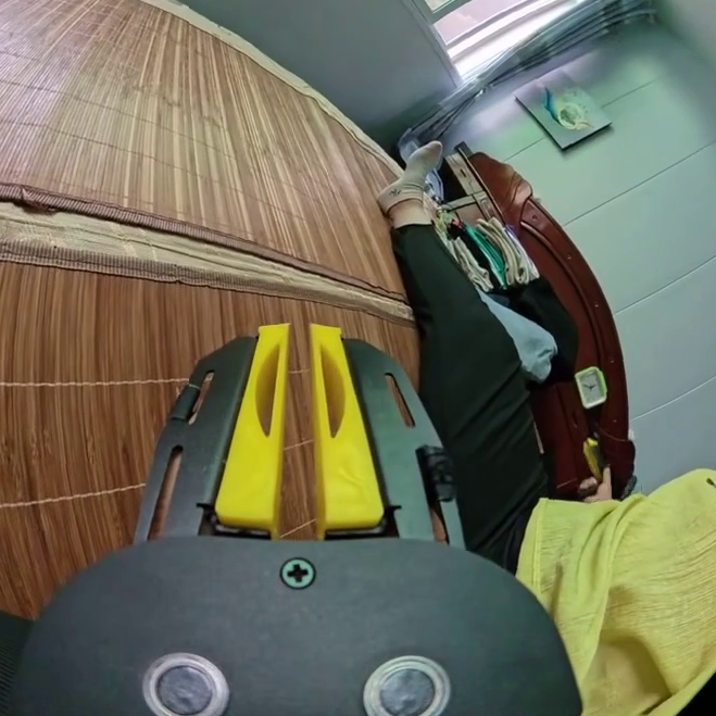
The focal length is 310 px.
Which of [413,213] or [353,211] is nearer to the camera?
[353,211]

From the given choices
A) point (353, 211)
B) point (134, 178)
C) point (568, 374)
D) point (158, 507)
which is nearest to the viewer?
point (158, 507)

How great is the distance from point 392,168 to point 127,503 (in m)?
1.53

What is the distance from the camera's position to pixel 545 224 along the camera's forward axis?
1722 mm

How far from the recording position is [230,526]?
2.36 inches

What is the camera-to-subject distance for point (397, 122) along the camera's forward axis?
1.91 meters

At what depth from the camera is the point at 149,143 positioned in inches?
9.14

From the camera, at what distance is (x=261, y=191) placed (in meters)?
0.38

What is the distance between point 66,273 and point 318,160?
0.62 meters

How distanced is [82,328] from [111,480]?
103 millimetres

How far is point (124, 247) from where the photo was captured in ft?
0.61

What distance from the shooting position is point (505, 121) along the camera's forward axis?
1.82 m

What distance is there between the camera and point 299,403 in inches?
11.96

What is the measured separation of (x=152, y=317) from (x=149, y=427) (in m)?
0.08

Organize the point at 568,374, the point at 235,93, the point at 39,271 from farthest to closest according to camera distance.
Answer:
the point at 568,374, the point at 235,93, the point at 39,271

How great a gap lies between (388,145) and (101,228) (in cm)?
246.3

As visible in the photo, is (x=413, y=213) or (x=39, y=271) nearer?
(x=39, y=271)

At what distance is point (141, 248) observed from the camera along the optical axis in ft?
0.66

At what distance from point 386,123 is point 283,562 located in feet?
8.40

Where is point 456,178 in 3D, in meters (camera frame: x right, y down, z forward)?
(0.739, -1.214, 1.889)

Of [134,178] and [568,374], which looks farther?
[568,374]

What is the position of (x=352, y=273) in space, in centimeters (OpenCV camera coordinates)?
(-0.7, -14.3, 50.9)

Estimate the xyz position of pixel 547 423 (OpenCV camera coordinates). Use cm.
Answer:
(104.7, 36.2, 152.8)
